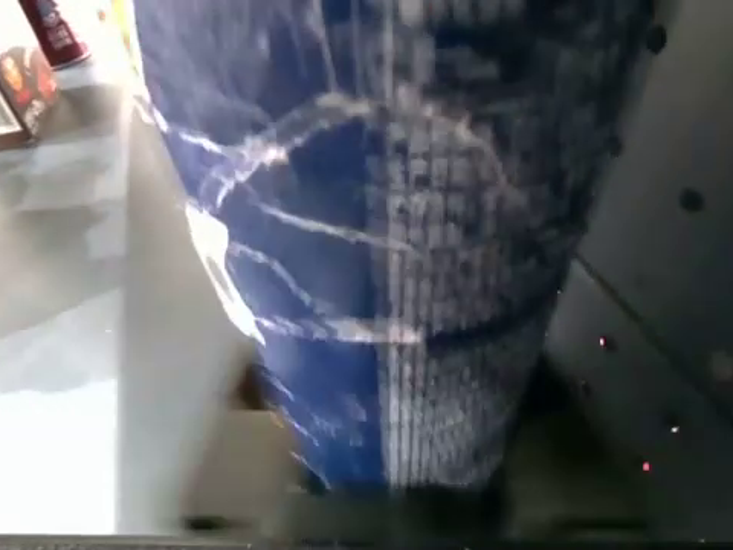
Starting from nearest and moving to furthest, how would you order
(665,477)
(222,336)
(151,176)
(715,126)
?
(715,126) < (665,477) < (222,336) < (151,176)

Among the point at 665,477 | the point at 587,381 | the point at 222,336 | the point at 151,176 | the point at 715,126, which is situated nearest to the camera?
the point at 715,126

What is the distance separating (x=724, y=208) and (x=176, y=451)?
18.2 centimetres

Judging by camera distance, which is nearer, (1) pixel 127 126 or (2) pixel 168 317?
(2) pixel 168 317

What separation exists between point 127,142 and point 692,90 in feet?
1.11

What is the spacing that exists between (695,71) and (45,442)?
0.24 metres

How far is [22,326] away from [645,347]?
25.8cm

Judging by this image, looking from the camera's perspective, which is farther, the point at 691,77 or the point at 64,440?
the point at 64,440

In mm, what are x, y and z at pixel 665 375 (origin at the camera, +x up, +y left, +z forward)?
(-25, -76, 129)

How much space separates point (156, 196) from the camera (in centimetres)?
30.1

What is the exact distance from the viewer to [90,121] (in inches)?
14.22

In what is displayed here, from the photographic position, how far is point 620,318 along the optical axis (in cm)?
14.3

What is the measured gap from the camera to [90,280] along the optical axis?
0.833 ft

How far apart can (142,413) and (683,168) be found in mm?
197

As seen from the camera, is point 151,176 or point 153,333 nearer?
point 153,333

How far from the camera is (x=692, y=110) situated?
0.11m

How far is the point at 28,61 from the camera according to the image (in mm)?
327

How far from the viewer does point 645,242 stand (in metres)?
0.13

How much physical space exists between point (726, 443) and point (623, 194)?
6.4 centimetres

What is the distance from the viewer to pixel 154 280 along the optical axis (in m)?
0.25

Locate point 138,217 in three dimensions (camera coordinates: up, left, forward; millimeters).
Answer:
(34, 135, 289)

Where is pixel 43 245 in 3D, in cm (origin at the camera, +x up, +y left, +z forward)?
(1.7, 18.3, 27.5)

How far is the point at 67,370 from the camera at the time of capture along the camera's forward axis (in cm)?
21.3
